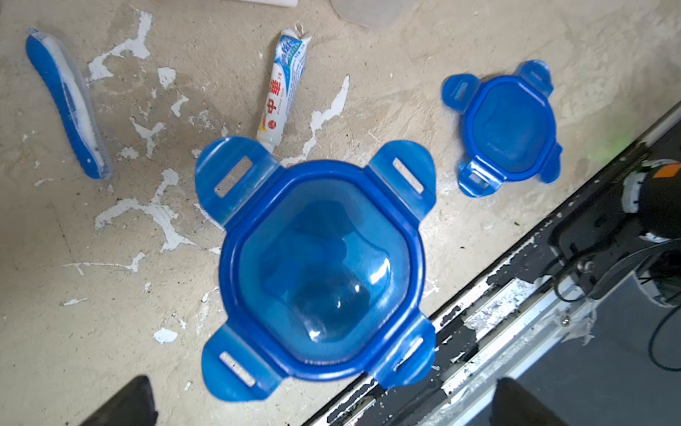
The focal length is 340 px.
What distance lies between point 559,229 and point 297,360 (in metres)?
0.29

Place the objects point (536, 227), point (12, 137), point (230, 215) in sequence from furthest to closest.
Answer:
point (536, 227)
point (12, 137)
point (230, 215)

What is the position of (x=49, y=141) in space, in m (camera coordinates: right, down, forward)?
(-0.219, -0.051, 0.246)

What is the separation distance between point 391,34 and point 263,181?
216 mm

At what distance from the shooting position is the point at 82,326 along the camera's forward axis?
0.845ft

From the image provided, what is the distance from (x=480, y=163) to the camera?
296 millimetres

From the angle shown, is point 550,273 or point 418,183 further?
point 550,273

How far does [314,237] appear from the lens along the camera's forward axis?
0.455ft

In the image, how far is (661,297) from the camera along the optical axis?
346mm

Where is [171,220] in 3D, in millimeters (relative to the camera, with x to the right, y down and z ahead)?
(-134, 5, 265)

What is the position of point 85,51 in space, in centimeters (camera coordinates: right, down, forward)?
(-19.3, -11.5, 24.7)

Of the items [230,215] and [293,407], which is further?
[293,407]

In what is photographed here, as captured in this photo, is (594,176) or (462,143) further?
(594,176)

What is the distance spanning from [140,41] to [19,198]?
0.14m

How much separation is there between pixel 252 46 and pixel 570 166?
30.0 cm

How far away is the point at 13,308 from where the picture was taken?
0.25 m

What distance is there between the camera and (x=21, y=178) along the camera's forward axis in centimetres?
24.4

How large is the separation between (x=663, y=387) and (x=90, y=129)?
550 mm

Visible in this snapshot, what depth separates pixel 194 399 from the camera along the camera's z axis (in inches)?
10.90

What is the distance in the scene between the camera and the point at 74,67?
0.24 meters

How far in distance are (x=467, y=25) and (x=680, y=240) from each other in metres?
0.25

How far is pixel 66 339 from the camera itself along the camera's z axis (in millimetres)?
256

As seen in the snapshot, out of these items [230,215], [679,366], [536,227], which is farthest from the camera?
[679,366]
